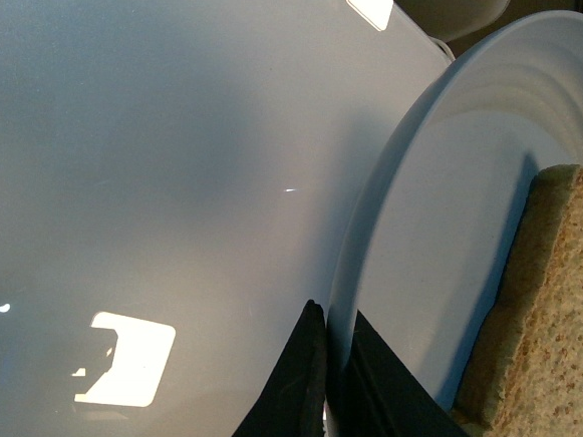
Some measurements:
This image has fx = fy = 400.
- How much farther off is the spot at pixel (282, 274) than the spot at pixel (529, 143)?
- 25.9 cm
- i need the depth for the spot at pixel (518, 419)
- 12.2 cm
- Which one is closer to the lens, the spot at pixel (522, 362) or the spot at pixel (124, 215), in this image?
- the spot at pixel (522, 362)
